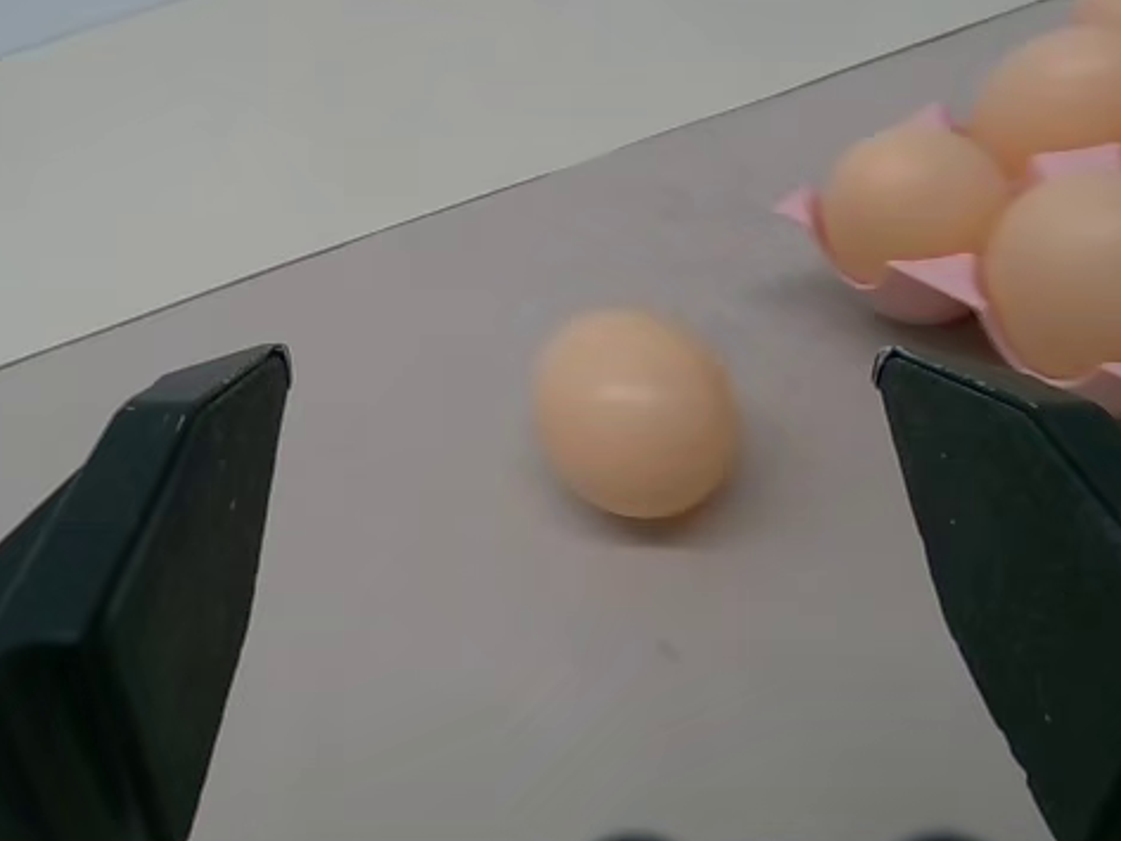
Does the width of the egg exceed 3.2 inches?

nope

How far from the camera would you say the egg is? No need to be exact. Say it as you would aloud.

seven inches

